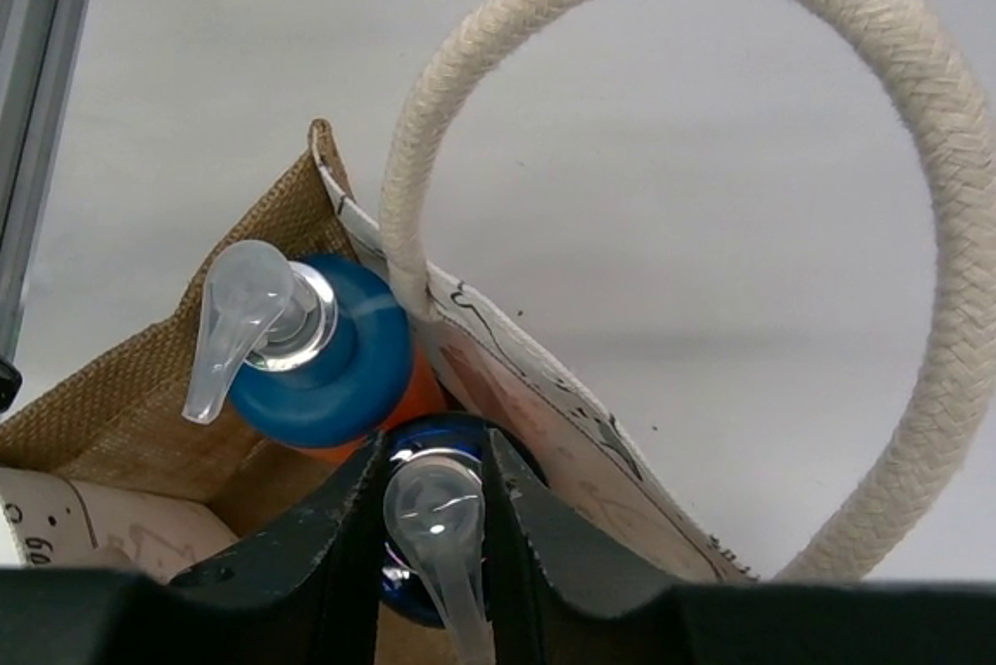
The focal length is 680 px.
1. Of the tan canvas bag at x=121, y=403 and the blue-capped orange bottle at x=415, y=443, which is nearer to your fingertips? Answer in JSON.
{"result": "blue-capped orange bottle"}
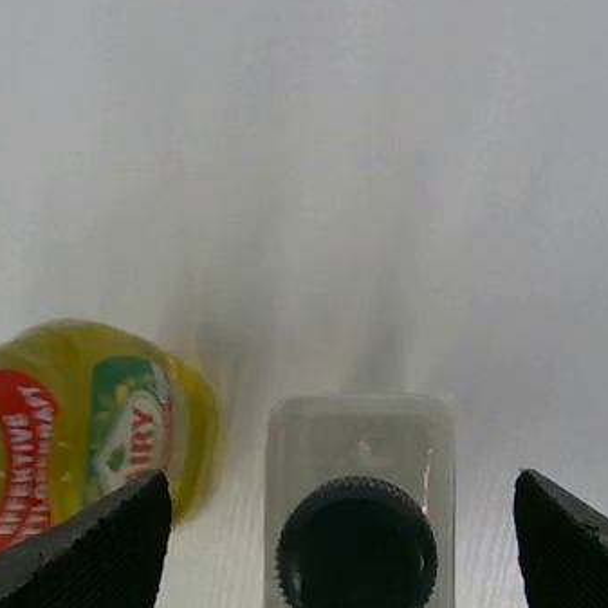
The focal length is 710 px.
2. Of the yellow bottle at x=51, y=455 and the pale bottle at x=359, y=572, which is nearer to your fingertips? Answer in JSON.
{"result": "pale bottle"}
